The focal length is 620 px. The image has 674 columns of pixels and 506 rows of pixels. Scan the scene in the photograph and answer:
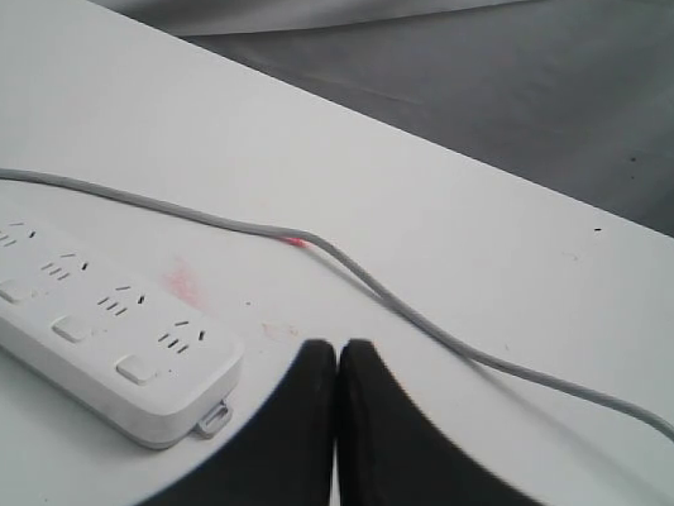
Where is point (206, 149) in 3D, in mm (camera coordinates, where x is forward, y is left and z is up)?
(559, 117, 93)

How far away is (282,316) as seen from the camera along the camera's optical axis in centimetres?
40.2

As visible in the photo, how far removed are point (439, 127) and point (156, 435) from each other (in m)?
1.030

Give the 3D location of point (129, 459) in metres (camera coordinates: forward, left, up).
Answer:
(0.295, 0.097, -0.097)

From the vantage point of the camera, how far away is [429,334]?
42.5cm

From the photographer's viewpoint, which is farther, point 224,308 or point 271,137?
point 271,137

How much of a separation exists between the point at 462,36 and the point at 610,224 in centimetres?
61.2

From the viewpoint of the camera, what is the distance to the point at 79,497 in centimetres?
27.6

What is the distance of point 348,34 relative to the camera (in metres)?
1.189

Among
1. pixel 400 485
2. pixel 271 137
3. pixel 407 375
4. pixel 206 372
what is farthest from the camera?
pixel 271 137

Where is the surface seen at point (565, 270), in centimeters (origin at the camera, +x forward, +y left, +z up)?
(53.9, -19.6, -1.5)

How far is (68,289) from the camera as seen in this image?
1.094 ft

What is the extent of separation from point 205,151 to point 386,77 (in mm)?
730

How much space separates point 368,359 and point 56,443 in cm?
24.0

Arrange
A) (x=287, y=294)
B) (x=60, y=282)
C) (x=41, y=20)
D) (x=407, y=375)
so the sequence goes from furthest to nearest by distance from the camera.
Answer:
(x=41, y=20)
(x=287, y=294)
(x=407, y=375)
(x=60, y=282)

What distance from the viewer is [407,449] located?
0.255 feet

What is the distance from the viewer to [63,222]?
428mm

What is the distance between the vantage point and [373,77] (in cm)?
121.5

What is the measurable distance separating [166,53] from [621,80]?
77.1 cm

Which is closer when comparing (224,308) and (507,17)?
(224,308)

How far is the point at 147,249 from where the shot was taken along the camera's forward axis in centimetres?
42.5

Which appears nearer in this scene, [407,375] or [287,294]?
[407,375]

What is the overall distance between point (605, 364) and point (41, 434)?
1.181ft
